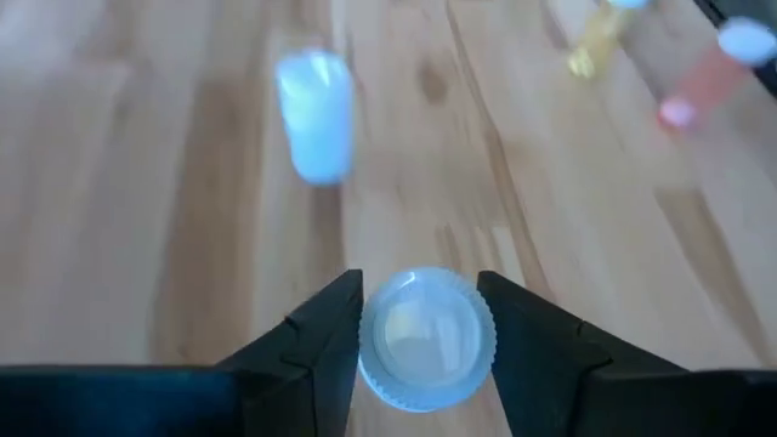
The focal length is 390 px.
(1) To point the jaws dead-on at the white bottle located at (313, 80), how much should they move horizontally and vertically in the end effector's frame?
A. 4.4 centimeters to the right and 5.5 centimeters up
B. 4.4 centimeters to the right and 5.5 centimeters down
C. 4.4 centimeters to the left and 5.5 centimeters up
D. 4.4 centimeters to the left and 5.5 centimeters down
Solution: C
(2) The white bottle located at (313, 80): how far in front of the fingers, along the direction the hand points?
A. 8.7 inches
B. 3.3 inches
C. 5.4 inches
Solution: B
